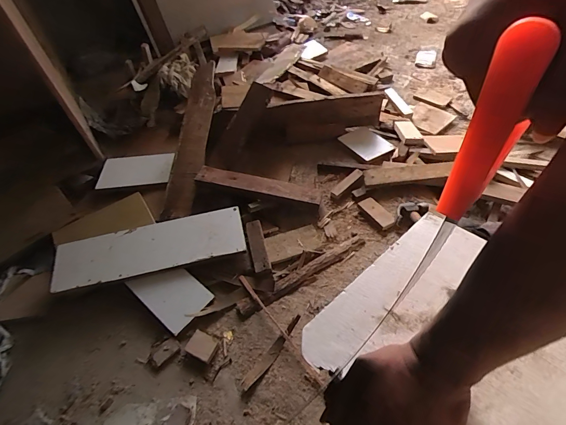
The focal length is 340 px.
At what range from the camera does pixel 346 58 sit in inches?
52.58

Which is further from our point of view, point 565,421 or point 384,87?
point 384,87

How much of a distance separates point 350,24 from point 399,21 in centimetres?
22.7

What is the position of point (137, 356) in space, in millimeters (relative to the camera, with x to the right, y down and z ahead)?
(-275, 272, 639)

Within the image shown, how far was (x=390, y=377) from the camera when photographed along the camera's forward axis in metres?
0.297

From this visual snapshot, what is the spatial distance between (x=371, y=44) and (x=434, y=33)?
0.953 ft

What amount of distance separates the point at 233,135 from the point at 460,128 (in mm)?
695

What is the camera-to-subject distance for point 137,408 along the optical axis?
573 millimetres

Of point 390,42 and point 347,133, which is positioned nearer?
point 347,133

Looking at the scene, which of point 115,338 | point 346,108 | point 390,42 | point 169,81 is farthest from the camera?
point 390,42

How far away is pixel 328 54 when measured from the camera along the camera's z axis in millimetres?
1347

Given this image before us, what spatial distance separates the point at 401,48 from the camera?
1401 mm

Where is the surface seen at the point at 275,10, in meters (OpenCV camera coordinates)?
(-0.036, -0.970, 1.623)

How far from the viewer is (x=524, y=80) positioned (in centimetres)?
15.4

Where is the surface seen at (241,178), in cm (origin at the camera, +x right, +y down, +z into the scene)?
(-10.4, -8.5, 84.5)

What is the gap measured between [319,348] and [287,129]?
0.717 meters

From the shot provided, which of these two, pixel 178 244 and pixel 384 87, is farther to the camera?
pixel 384 87

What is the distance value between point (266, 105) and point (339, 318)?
0.696 metres

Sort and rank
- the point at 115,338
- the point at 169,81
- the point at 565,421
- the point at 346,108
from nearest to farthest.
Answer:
1. the point at 565,421
2. the point at 115,338
3. the point at 346,108
4. the point at 169,81

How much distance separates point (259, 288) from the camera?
2.262 ft

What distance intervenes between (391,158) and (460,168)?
769mm

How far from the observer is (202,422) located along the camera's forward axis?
1.823ft

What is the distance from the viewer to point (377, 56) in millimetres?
1371
